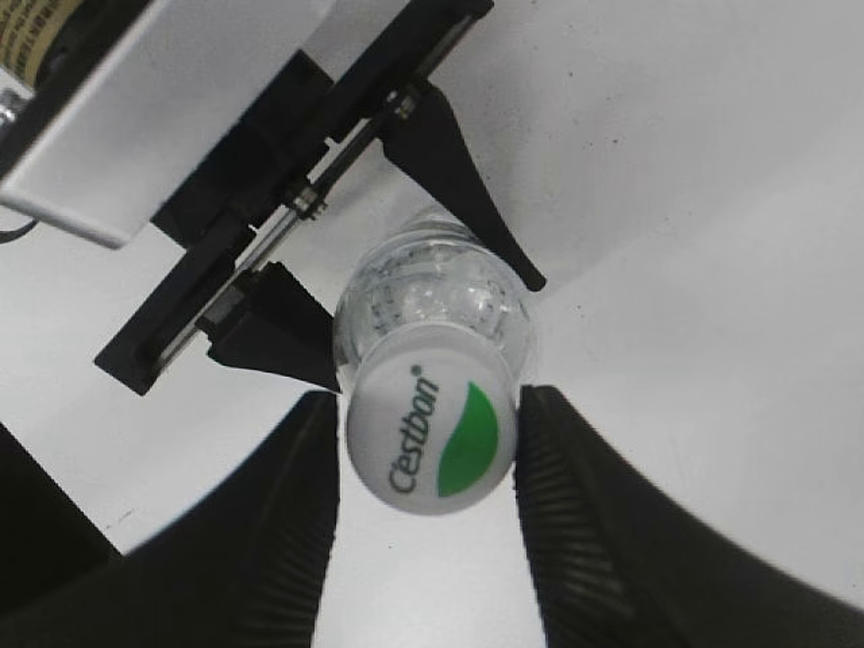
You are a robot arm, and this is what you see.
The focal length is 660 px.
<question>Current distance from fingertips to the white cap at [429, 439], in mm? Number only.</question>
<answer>10</answer>
